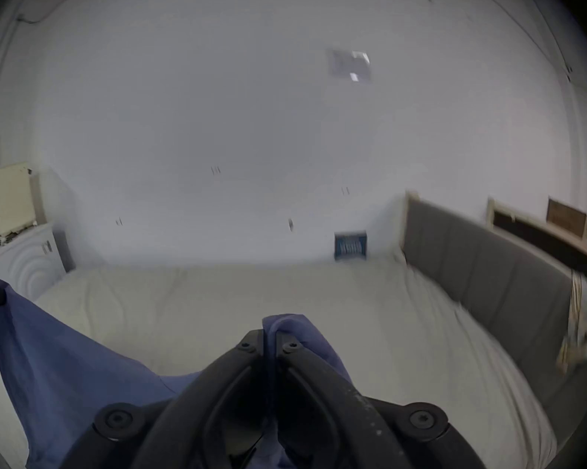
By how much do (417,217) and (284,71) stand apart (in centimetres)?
89.7

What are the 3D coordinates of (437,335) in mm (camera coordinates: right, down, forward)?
(425, 284, 478)

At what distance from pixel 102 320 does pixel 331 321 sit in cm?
81.6

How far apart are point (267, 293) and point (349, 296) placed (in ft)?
1.00

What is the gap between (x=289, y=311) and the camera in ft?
2.17

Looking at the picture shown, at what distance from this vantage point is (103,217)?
90.5 centimetres

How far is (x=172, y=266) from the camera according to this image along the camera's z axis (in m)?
0.97

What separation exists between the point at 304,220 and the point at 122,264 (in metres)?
1.11

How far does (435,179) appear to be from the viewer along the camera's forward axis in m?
1.01

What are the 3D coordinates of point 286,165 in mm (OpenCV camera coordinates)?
(-30, -317, 937)

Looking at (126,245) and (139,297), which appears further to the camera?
(126,245)

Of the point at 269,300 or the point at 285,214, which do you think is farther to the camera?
the point at 285,214

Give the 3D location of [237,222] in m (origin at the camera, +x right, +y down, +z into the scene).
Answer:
(-0.269, -0.061, 0.993)

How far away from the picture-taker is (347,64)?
798 mm

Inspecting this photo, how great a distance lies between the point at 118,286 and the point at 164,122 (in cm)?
82.6

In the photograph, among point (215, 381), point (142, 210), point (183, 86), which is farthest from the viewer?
point (142, 210)

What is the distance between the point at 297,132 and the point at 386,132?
0.45 m

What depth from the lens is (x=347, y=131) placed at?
2.979 feet

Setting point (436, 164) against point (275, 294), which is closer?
point (275, 294)

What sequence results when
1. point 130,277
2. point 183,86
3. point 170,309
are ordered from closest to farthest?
point 170,309 → point 183,86 → point 130,277

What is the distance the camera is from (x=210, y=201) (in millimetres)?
950

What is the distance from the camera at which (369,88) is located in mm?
845

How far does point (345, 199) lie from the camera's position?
1.01 metres
